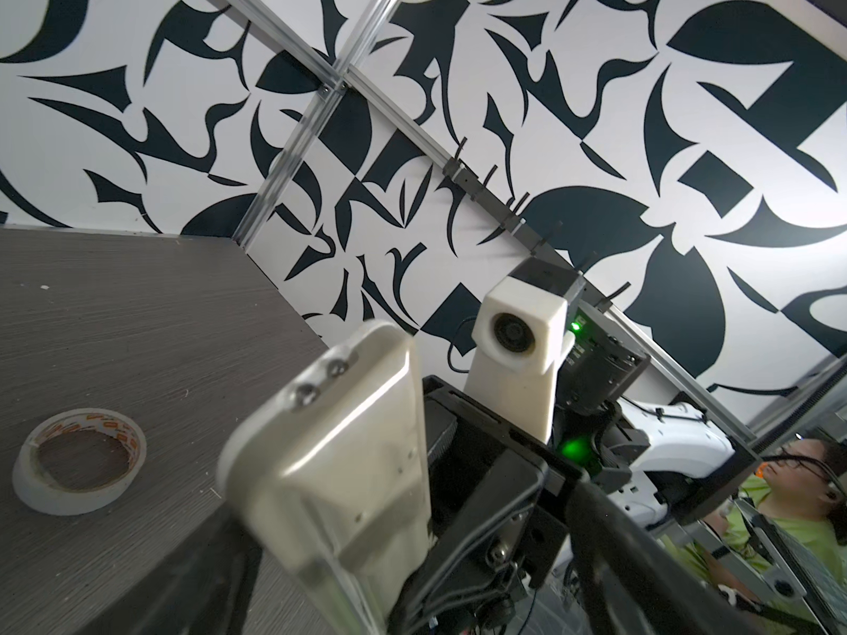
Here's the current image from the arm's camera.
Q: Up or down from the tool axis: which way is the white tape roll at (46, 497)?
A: down
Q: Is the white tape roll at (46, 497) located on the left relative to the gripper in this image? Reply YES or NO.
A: YES
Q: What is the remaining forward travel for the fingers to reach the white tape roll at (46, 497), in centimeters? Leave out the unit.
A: 14.3
